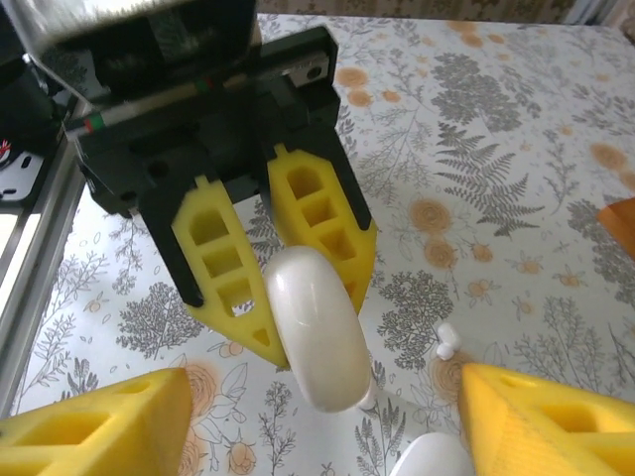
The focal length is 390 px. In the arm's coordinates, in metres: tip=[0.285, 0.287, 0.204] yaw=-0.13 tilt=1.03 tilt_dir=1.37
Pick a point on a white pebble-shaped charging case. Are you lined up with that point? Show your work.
White pebble-shaped charging case: pixel (313, 328)
Going straight down, the gripper lands at: (323, 388)
Error right in the image ≈ -0.004 m
Error up in the image ≈ 0.013 m
Image right, in the arm's axes = (cos(yaw), sin(yaw)) = (cos(-0.13), sin(-0.13)) = (0.992, -0.130)
Image up, in the arm's axes = (-sin(yaw), cos(yaw)) = (0.130, 0.992)
Move = error right * image right + error up * image up = -0.004 * (0.992, -0.130) + 0.013 * (0.130, 0.992) = (-0.002, 0.013) m
Target = tip + move = (0.285, 0.287) + (-0.002, 0.013) = (0.283, 0.300) m
Length of the move = sqrt((-0.002)^2 + 0.013^2) = 0.013 m
Lined up (within 0.02 m)? 0.013 < 0.02, so yes
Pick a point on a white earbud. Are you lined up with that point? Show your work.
White earbud: pixel (445, 340)
Going straight down, the gripper lands at: (323, 388)
Error right in the image ≈ 0.111 m
Error up in the image ≈ 0.073 m
Image right, in the arm's axes = (cos(yaw), sin(yaw)) = (cos(-0.13), sin(-0.13)) = (0.992, -0.130)
Image up, in the arm's axes = (-sin(yaw), cos(yaw)) = (0.130, 0.992)
Move = error right * image right + error up * image up = 0.111 * (0.992, -0.130) + 0.073 * (0.130, 0.992) = (0.120, 0.058) m
Target = tip + move = (0.285, 0.287) + (0.120, 0.058) = (0.405, 0.345) m
Length of the move = sqrt(0.120^2 + 0.058^2) = 0.133 m
Lined up (within 0.02 m)? 0.133 >= 0.02, so no
